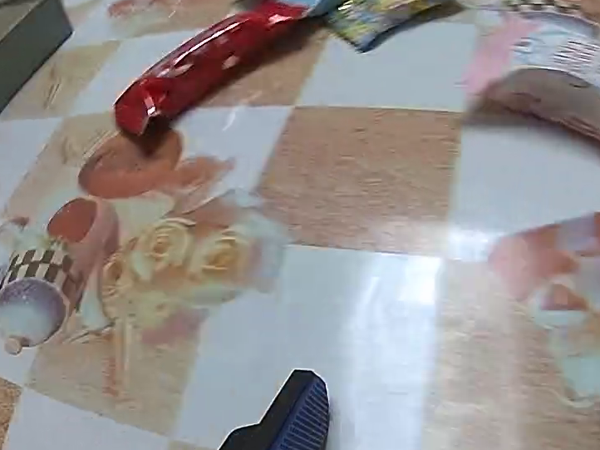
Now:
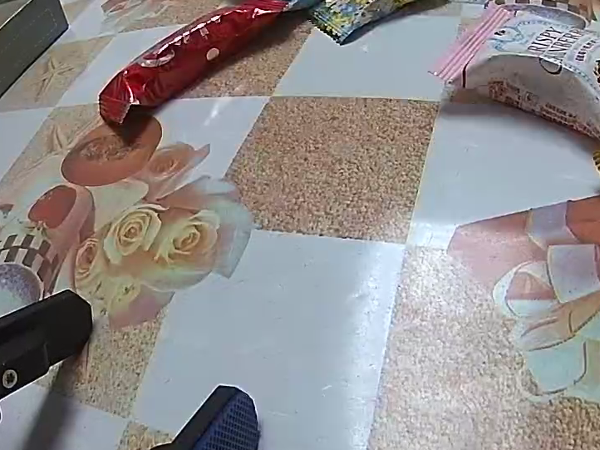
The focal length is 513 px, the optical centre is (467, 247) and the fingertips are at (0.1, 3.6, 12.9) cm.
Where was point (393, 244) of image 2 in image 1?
[429, 258]
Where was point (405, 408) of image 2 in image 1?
[451, 418]
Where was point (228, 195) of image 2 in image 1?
[258, 209]
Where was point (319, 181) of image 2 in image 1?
[350, 195]
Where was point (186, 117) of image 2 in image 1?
[207, 128]
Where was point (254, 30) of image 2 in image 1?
[271, 37]
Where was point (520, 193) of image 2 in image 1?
[549, 205]
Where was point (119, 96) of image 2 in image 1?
[136, 106]
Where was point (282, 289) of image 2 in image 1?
[322, 304]
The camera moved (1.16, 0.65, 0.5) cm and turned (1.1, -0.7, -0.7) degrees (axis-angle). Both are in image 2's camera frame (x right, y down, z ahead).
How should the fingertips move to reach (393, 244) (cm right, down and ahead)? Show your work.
In image 1: (429, 258)
Lens distortion: small
Without the rotation = (429, 258) rotated by (-1.1, 0.7, 0.7) degrees = (435, 267)
Disparity in x = 435 - 393 = 42 px
Pixels from centre = 435 - 467 = -32 px
Depth = (focal length * move right - pixels from centre * move ahead) / disparity = (513 * 1.16 - (-32) * 0.5) / 42 = (595.08 - (-16)) / 42 = 611.08 / 42 = 14.5 cm
Right of the camera = (x - centre x) * depth / focal length = (393 - 467) * 14.5 / 513 = -2.1 cm
Down from the camera = (y - centre y) * depth / focal length = (244 - 247) * 14.5 / 513 = -0.1 cm
Offset = (right, down, depth) - fingertips = (-2.1, -0.1, 14.5) - (0.1, 3.6, 12.9) = (-2.2, -3.7, 1.6) cm
Between the fingers? no
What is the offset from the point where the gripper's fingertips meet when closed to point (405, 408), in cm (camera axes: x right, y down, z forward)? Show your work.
In image 1: (451, 418)
Lens distortion: small
Without the rotation = (451, 418) rotated by (-1.1, 0.7, 0.7) degrees = (455, 429)
Disparity in x = 455 - 405 = 50 px
Pixels from centre = 455 - 467 = -12 px
Depth = (focal length * move right - pixels from centre * move ahead) / disparity = (513 * 1.16 - (-12) * 0.5) / 50 = (595.08 - (-6)) / 50 = 601.08 / 50 = 12.0 cm
Right of the camera = (x - centre x) * depth / focal length = (405 - 467) * 12.0 / 513 = -1.5 cm
Down from the camera = (y - centre y) * depth / focal length = (408 - 247) * 12.0 / 513 = 3.8 cm
Offset = (right, down, depth) - fingertips = (-1.5, 3.8, 12.0) - (0.1, 3.6, 12.9) = (-1.6, 0.2, -0.9) cm
Between the fingers? yes
